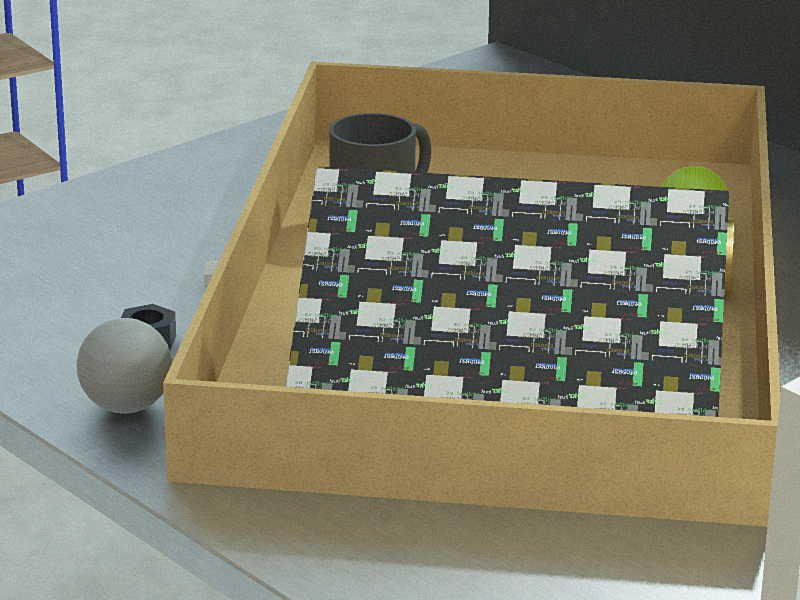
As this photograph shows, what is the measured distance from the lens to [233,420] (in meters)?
1.473

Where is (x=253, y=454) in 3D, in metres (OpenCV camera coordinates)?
(-0.097, 0.102, 1.483)

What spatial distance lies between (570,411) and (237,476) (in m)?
0.228

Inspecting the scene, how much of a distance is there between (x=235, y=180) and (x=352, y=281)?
0.434 m

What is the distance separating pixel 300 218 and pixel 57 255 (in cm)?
20.5

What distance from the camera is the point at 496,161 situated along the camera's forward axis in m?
1.984

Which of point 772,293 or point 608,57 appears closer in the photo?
point 772,293

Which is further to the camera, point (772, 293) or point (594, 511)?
point (772, 293)

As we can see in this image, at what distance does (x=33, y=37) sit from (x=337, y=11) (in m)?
0.579

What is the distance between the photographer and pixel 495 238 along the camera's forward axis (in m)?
1.546

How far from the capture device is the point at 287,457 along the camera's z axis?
1.481 meters

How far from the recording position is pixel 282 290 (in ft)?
5.747

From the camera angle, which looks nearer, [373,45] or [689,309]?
[689,309]

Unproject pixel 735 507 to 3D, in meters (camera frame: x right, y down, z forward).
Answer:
(0.217, 0.134, 1.455)

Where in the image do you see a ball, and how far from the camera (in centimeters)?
[123,365], 154.2 centimeters

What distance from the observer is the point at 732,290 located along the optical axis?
176.0 centimetres

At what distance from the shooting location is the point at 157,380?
5.105 feet

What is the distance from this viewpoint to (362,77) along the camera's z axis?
1.993 meters
